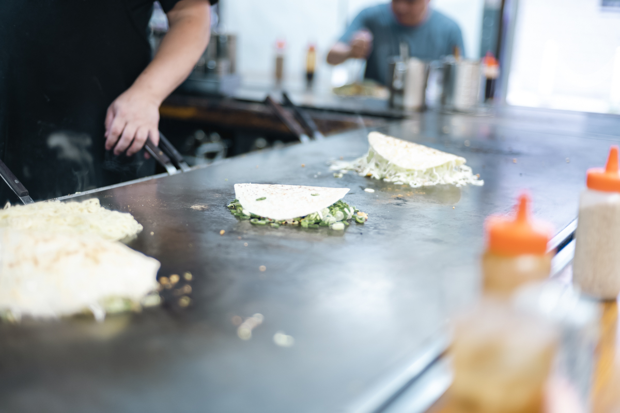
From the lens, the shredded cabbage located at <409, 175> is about 128.6 cm away.
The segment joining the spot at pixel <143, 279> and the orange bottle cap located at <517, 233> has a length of 38.3 cm.
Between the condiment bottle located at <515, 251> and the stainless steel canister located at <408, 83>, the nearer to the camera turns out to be the condiment bottle.
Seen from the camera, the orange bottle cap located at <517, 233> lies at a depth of 74.0 cm.
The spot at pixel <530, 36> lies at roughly 245.9 cm from the camera.
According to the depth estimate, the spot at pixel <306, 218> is 104.8 cm from the camera.
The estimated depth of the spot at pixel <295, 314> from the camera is 84.0 cm.
